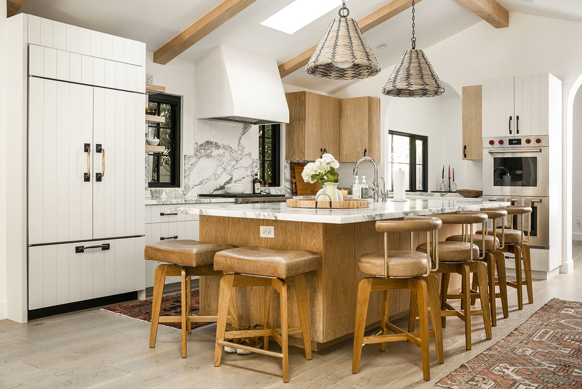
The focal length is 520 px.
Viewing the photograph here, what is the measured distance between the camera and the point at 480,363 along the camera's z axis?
289cm

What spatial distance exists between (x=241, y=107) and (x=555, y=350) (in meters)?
3.76

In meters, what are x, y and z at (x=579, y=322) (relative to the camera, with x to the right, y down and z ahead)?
(2.12, 0.94, 3.80)

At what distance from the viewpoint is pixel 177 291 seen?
5.04 meters

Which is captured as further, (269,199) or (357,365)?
(269,199)

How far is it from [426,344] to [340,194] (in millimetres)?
1246

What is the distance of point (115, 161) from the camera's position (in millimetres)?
4324

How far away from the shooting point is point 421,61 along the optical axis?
154 inches

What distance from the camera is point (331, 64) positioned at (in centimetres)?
333

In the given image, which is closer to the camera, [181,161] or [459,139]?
[181,161]

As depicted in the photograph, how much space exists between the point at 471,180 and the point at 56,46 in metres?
4.93

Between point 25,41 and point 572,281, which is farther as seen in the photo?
point 572,281

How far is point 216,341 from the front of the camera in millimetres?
2898

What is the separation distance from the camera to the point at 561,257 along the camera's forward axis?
5984 mm

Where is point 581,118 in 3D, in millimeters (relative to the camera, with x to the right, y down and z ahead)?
(4965, -1300, 8844)

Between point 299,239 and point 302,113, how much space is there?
13.0 ft

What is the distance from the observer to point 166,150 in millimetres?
5699

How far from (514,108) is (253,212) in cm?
399

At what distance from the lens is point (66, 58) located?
397cm

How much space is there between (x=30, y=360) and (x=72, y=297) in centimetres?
112

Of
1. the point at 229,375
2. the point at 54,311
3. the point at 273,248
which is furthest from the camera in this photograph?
the point at 54,311

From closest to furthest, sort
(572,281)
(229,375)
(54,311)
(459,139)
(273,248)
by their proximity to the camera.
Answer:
1. (229,375)
2. (273,248)
3. (54,311)
4. (572,281)
5. (459,139)

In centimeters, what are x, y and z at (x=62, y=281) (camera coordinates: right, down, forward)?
(-177, 67, 400)
